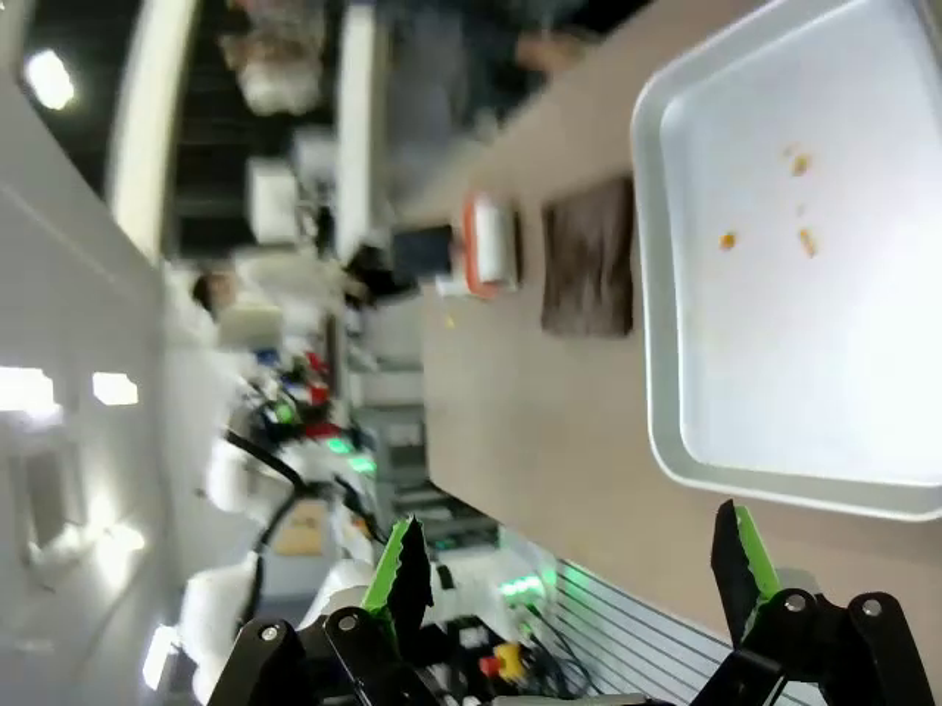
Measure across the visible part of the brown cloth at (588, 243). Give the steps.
True span ≈ 16.0 cm
Opposite edges: (587, 336), (589, 189)
Span in pixels = √((589 − 587)² + (336 − 189)²) = 147 px
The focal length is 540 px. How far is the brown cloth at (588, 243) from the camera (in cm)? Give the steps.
Depth = focal length × true span / span in pixels = 540 × 16.0 / 147 = 58.8 cm
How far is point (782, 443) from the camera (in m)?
0.34
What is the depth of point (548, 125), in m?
0.63
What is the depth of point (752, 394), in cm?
37.0
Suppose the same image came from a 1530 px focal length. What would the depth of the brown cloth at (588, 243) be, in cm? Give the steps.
Depth = focal length × true span / span in pixels = 1530 × 16.0 / 147 = 166.5 cm
